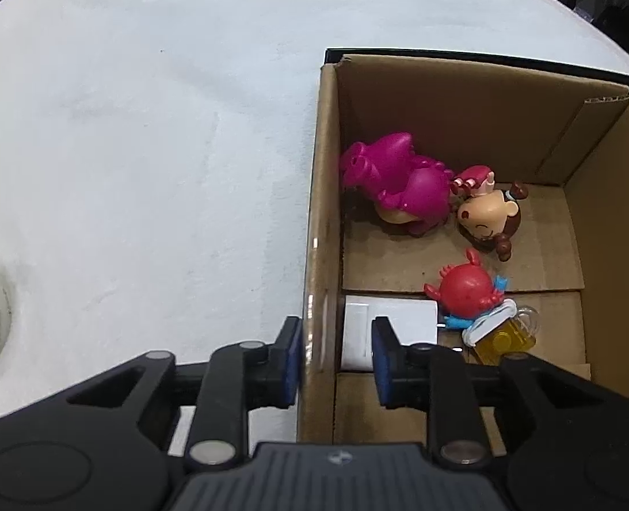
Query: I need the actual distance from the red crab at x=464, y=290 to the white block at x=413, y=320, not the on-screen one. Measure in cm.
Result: 2.8
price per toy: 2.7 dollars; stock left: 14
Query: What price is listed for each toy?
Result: 2.7 dollars
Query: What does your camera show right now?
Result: My black gripper is over the edge of an open cardboard box holding a magenta toy creature, a doll-like figure, a red crab toy, a white block and a small item with yellow contents, all beside a bare white surface.
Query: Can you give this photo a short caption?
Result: Small colorful toys and a white block sit in an open cardboard box.
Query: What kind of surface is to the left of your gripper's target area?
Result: A plain white surface.
